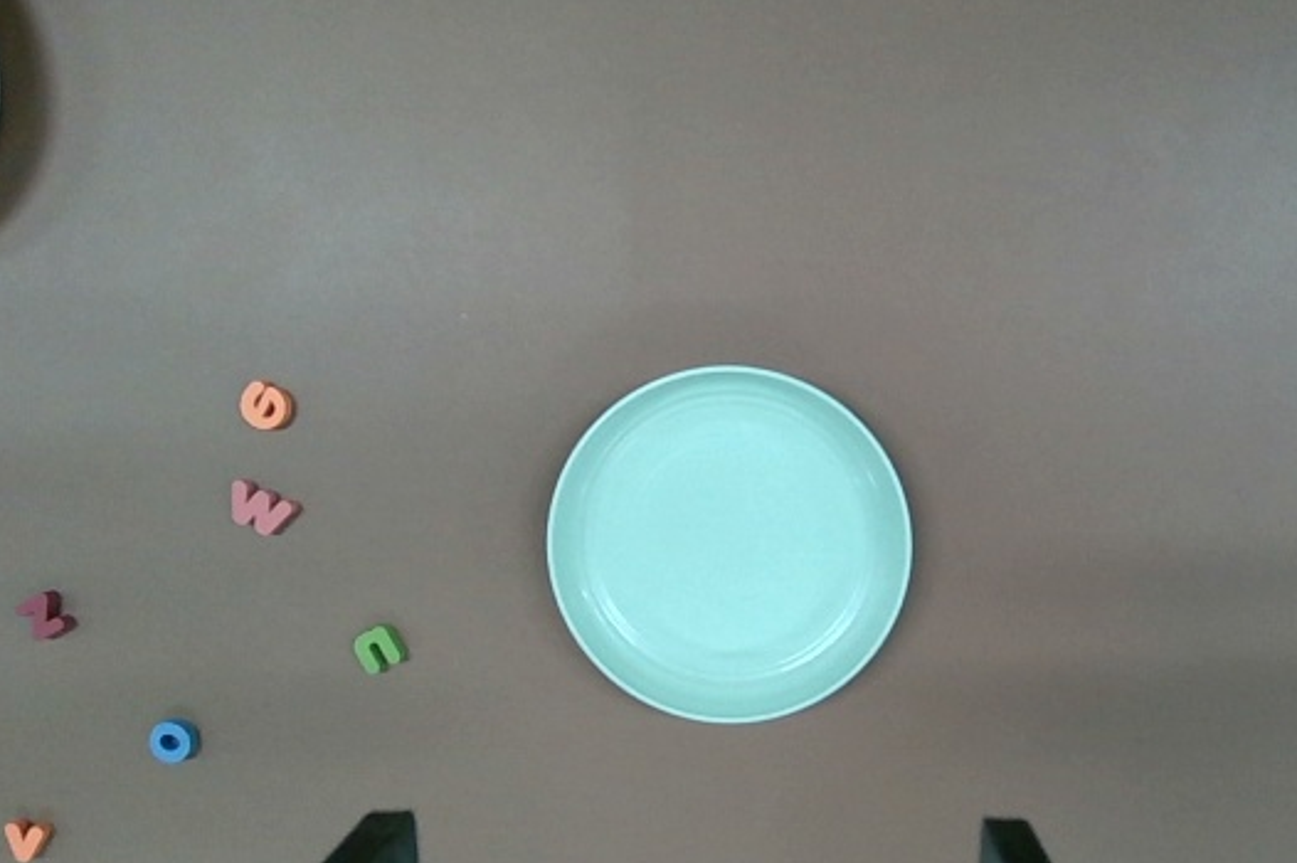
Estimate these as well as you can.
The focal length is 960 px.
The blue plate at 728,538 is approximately 20 centimetres in width.
